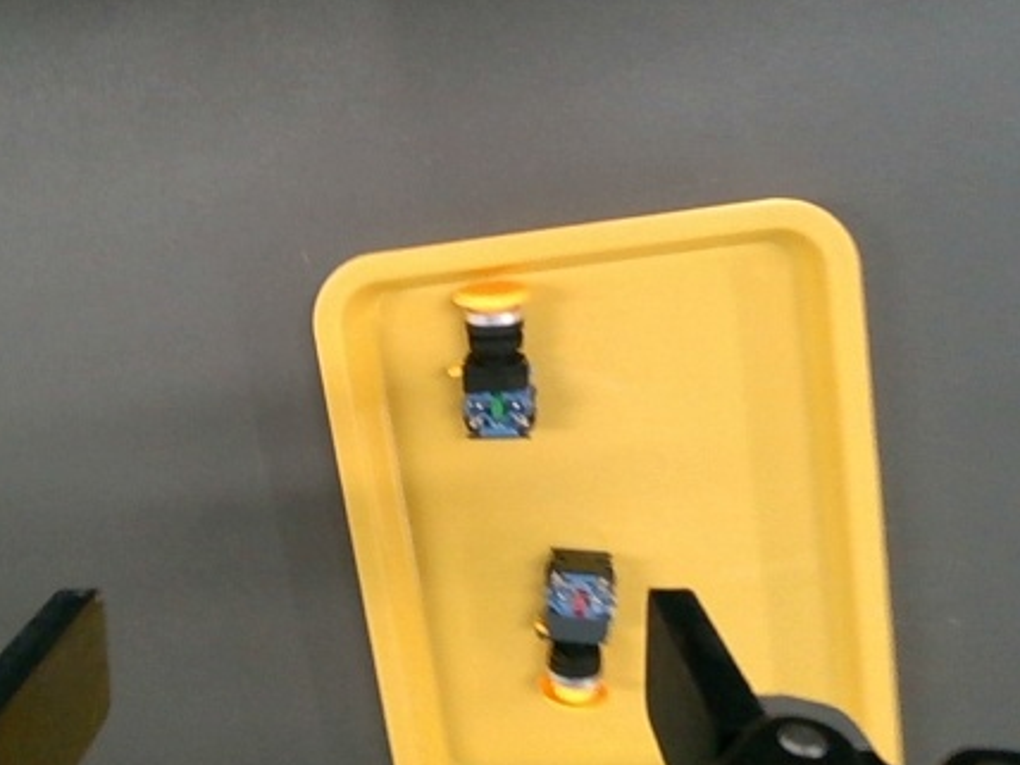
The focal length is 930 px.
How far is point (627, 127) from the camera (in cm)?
46.2
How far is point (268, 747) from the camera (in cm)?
56.0
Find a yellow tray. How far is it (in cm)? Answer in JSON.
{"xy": [694, 341], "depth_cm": 47.4}
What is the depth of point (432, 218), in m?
0.486
